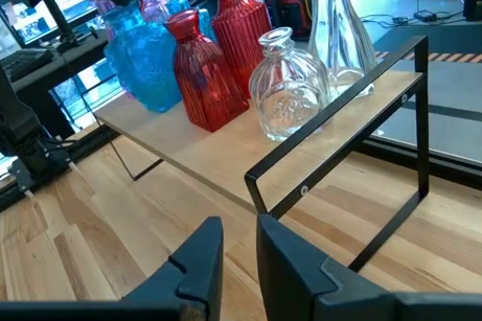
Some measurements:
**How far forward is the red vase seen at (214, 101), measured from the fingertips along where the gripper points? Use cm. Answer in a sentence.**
Along the tool axis, the red vase seen at (214, 101) sits beyond the tool tip by 24.6 centimetres.

